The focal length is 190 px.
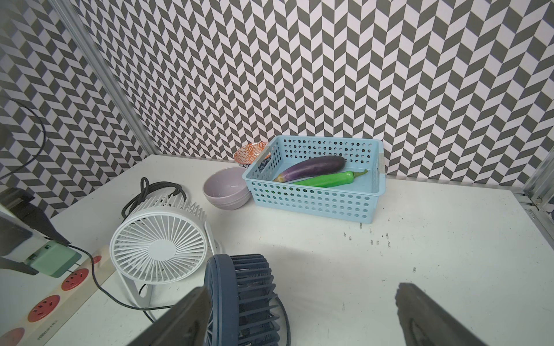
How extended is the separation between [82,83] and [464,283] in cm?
103.7

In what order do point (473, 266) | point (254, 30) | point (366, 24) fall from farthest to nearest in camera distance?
1. point (254, 30)
2. point (366, 24)
3. point (473, 266)

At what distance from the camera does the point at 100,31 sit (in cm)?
55.2

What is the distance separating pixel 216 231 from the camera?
419mm

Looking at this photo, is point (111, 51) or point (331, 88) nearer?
point (331, 88)

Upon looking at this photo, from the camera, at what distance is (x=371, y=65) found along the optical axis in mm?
406

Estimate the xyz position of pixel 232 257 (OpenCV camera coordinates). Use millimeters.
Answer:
(-68, 86, 230)

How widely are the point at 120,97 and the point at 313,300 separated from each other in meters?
0.838

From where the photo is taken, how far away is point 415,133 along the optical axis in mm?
454

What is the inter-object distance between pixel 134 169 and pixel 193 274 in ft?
1.697

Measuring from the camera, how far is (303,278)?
33.2 centimetres

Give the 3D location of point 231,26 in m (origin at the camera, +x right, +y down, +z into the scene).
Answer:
(-0.133, -0.328, 0.441)

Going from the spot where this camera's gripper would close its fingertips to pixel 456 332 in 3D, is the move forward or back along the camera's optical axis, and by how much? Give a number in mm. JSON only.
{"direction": "back", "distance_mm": 34}

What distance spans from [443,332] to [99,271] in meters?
0.517

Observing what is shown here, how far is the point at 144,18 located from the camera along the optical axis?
1.609 feet

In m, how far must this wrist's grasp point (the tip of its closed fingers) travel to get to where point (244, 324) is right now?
0.129

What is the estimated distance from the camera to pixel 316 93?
1.539ft

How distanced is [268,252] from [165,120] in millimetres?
589

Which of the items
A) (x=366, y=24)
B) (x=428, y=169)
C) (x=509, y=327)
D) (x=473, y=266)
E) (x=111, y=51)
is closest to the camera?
(x=509, y=327)

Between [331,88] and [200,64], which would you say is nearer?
[331,88]

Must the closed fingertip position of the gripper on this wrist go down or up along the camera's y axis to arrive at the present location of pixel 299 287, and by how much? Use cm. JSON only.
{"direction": "down", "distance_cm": 11.5}

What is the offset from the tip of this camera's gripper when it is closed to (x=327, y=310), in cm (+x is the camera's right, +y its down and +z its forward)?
(5.2, 13.2, 19.8)

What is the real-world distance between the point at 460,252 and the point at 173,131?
84.0 centimetres

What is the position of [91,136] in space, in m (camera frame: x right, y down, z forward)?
(-0.641, -0.132, 0.622)

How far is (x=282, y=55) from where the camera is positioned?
445mm

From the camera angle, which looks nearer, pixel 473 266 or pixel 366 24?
pixel 473 266

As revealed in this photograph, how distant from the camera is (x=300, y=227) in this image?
0.410 meters
